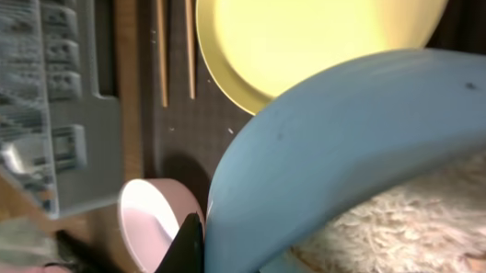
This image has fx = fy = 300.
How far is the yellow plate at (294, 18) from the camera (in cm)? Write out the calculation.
True size ≈ 17.4 cm
Opposite edges: (199, 39), (427, 39)
Size in the image = 427 - 199 = 228 px
Depth = focal length * true size / size in the image = 300 * 17.4 / 228 = 22.9 cm
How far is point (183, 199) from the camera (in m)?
0.321
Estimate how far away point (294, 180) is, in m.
0.058
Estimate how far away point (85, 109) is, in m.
0.402
